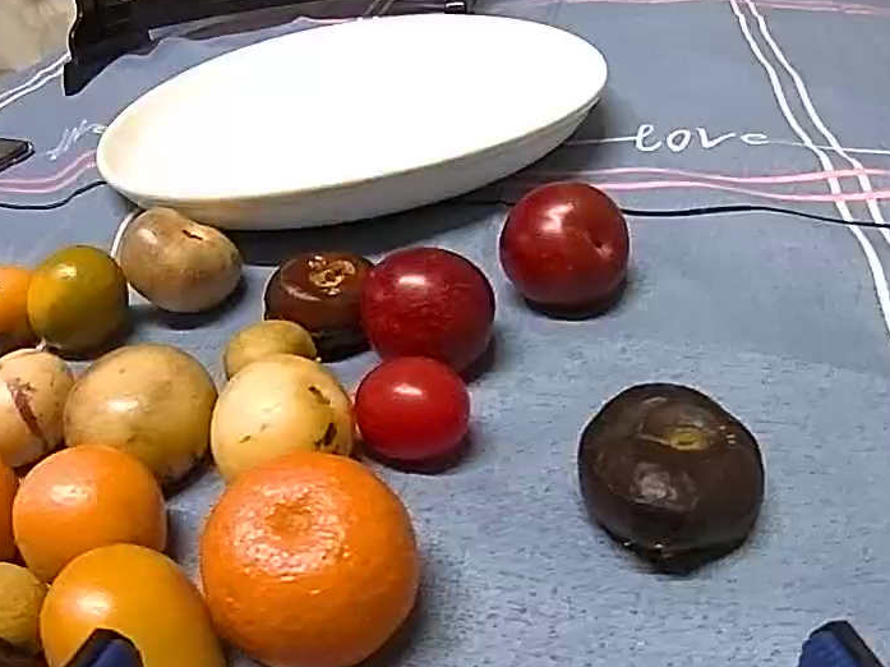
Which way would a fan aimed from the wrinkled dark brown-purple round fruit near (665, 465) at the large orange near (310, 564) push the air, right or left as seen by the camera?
left
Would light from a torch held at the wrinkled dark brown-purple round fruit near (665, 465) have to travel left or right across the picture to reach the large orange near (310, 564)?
left
